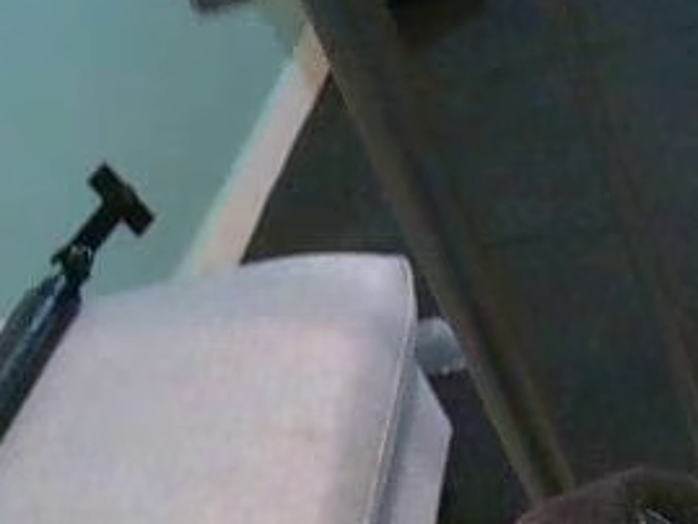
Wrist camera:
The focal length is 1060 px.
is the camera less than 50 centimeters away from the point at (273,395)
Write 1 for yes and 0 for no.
0

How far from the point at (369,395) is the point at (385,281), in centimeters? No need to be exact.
~13 centimeters

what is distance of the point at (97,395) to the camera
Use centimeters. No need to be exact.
~88 centimeters

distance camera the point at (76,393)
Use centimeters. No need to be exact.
~90 centimeters

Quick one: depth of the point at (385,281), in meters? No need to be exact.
~0.87 meters

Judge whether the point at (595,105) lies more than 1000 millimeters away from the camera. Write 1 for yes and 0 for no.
0

